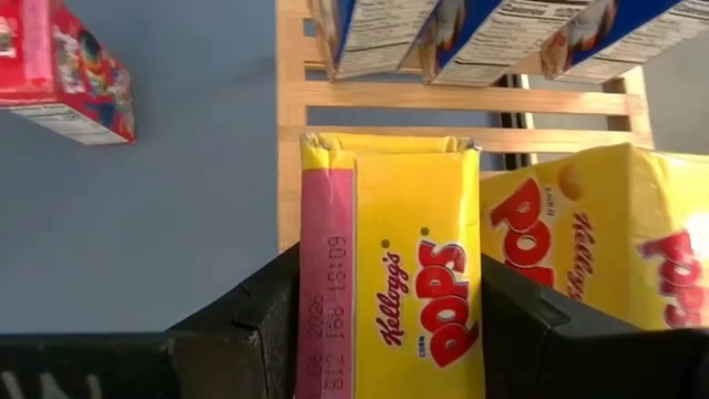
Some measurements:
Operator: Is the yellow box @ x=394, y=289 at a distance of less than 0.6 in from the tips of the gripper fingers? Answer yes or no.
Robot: no
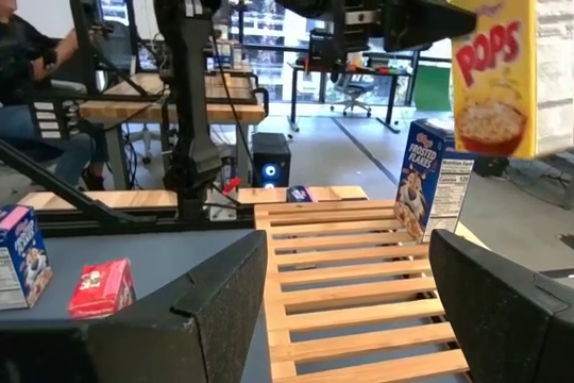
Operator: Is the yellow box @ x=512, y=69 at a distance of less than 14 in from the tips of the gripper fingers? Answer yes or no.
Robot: yes
